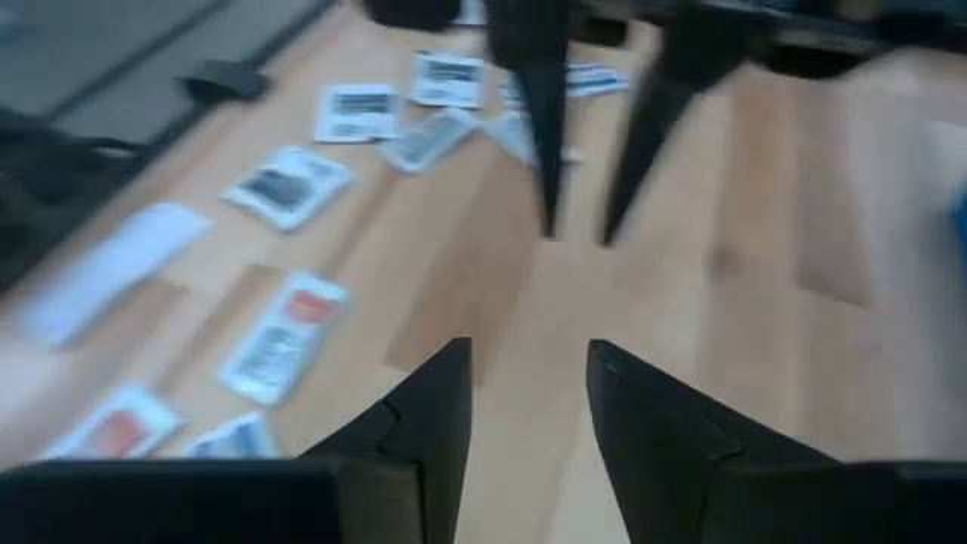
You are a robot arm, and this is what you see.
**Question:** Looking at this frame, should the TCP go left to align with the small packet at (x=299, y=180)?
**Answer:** Yes

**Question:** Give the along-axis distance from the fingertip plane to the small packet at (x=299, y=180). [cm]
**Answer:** 18.9 centimeters

